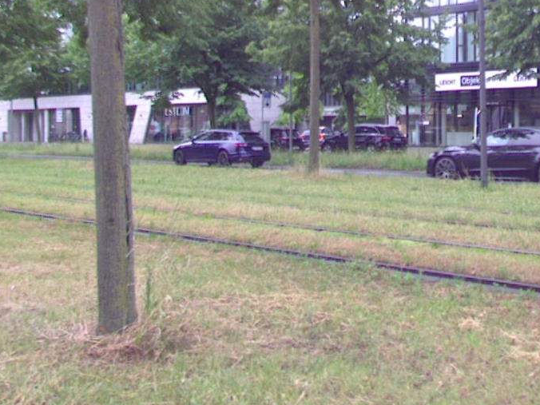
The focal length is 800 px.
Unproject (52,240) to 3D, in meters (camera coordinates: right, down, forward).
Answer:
(-2.68, 0.43, 10.62)

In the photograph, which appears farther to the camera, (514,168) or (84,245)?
(514,168)

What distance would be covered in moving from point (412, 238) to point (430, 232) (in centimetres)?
40

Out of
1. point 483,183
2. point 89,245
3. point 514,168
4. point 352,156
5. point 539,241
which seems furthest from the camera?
point 352,156

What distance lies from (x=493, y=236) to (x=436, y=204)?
14.8 ft

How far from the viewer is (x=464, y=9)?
4516cm

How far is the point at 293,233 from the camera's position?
401 inches

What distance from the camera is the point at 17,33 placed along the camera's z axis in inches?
1390

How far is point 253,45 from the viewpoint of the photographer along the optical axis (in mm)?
39574

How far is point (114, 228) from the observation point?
1178cm

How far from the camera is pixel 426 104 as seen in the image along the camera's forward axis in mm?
47548

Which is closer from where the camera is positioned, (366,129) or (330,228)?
(330,228)

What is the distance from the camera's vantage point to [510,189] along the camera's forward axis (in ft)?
53.6

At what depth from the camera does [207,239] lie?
1000 centimetres

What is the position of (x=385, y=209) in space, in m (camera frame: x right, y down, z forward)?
(1.88, 0.12, 12.86)

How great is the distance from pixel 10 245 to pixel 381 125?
5321 cm

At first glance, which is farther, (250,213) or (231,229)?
(250,213)

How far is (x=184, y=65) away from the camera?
43582mm

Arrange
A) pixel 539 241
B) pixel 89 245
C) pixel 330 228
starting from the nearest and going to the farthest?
pixel 539 241 → pixel 89 245 → pixel 330 228

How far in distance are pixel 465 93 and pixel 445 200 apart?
104ft

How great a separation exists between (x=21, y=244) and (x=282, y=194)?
702 cm

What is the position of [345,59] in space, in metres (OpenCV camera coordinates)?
(2.99, -5.41, 30.80)

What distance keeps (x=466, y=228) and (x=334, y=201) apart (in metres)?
4.48
